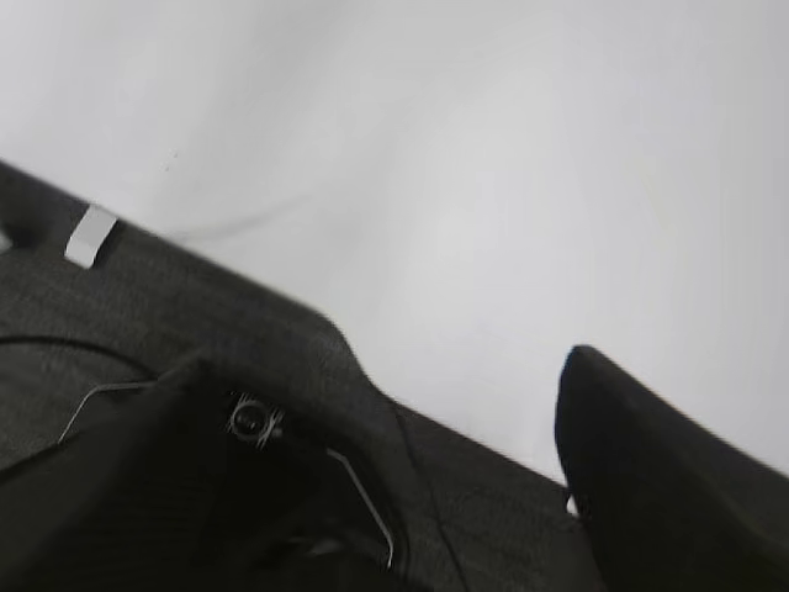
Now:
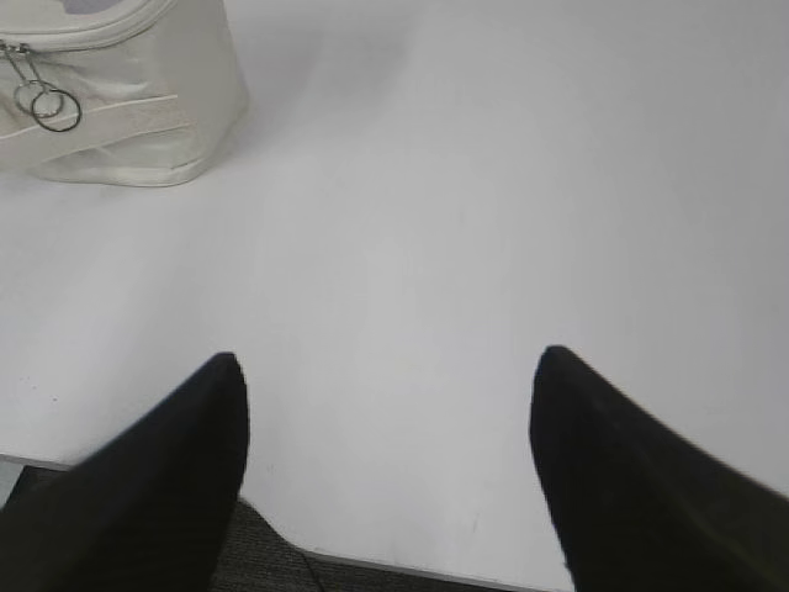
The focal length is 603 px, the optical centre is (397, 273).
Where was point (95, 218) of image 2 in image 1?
out of view
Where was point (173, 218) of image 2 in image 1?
out of view
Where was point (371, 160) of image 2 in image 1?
out of view
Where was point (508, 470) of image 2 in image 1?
hidden
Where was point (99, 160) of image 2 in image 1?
out of view
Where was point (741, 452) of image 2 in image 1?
out of view
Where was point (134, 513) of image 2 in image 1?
on the gripper
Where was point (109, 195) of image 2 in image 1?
out of view
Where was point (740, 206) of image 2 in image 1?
out of view
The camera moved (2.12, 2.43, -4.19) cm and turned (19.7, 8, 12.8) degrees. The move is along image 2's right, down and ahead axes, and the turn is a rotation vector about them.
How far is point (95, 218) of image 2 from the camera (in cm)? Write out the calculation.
Match in image 1: out of view, so can't triangulate
Estimated depth ~ 41.9 cm
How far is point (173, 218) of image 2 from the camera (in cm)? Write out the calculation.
Match in image 1: out of view, so can't triangulate
Estimated depth ~ 41.4 cm
